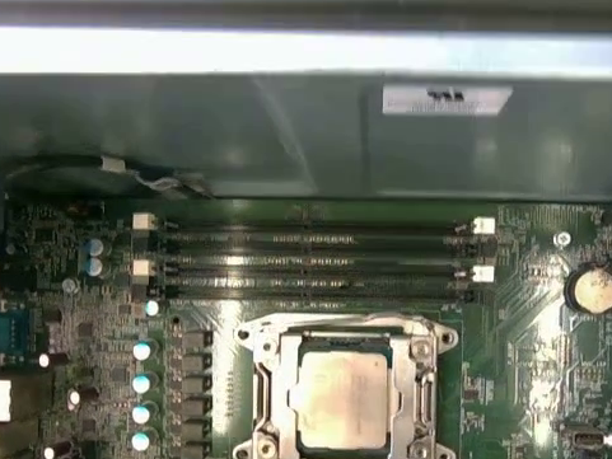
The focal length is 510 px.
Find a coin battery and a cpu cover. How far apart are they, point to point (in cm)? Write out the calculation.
Coin battery: at (591, 291), depth ≈ 22.7 cm
Cpu cover: at (341, 337), depth ≈ 23.2 cm
Difference across the image ≈ 11.5 cm
Depth difference = 23.2 - 22.7 = 0.5 cm
Distance = sqrt(difference across the image^2 + depth difference^2) = sqrt(11.5^2 + 0.5^2) = 11.5 cm
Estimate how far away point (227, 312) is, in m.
0.23
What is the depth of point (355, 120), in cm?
13.8
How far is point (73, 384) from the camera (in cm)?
23.4
